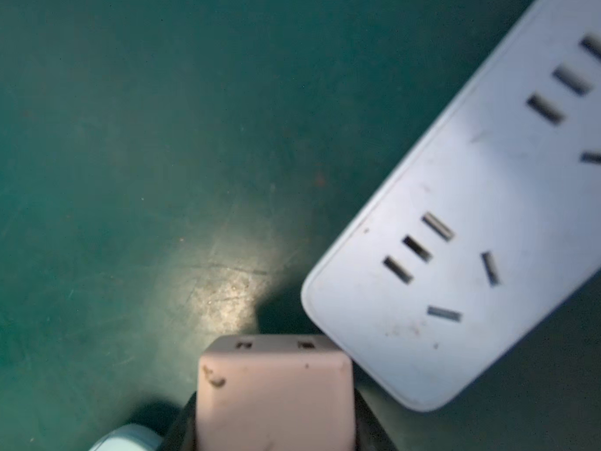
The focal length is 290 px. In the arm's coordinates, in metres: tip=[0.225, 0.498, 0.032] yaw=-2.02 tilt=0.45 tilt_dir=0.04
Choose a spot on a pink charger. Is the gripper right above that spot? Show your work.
Pink charger: pixel (274, 448)
Going straight down, the gripper lands at: (270, 415)
Error right in the picture ≈ 0.005 m
Error up in the picture ≈ 0.007 m, ignoring height (the point only appears below the landing spot because of the viewpoint)
Picture right, in the arm's axes = (cos(yaw), sin(yaw)) = (cos(-2.02), sin(-2.02)) = (-0.434, -0.901)
Picture up, in the arm's axes = (-sin(yaw), cos(yaw)) = (0.901, -0.434)
Move = error right × picture right + error up × picture up = 0.005 × (-0.434, -0.901) + 0.007 × (0.901, -0.434) = (0.004, -0.008) m
New position = tip + move = (0.225, 0.498) + (0.004, -0.008) = (0.229, 0.490) m
Distance to move = √(0.004² + (-0.008)²) = 0.009 m
Lined up (within 0.02 m)? 0.009 < 0.02, so yes
